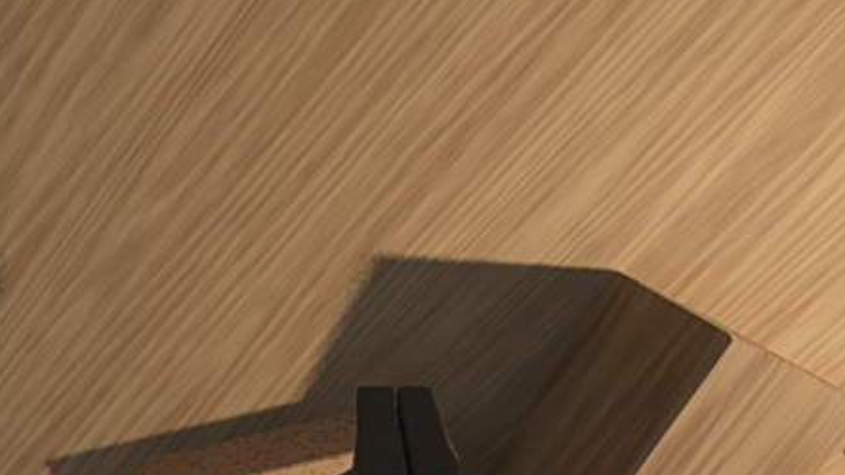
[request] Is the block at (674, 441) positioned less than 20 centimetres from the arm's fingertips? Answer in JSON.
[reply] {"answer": true}
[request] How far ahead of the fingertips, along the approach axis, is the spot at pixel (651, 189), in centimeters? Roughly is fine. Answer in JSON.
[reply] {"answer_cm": 9}
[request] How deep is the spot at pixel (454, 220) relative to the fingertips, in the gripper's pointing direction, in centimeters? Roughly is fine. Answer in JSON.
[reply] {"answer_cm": 10}
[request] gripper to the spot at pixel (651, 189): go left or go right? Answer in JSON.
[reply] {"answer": "right"}
